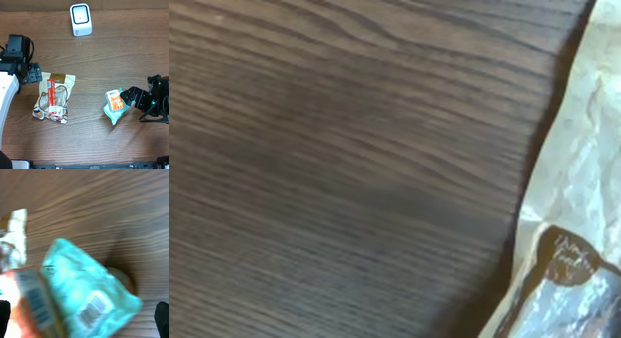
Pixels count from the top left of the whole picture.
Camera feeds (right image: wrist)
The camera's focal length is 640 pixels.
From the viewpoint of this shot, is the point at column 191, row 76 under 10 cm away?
no
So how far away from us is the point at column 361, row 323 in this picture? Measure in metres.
Close to 0.272 m.
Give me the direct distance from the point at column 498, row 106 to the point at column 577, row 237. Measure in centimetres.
Roughly 5.6 cm in a straight line.
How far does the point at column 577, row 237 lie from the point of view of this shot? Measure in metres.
That's 0.237 m.
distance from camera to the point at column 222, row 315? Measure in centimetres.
Roughly 28.0 cm from the viewpoint.
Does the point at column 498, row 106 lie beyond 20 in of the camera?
no
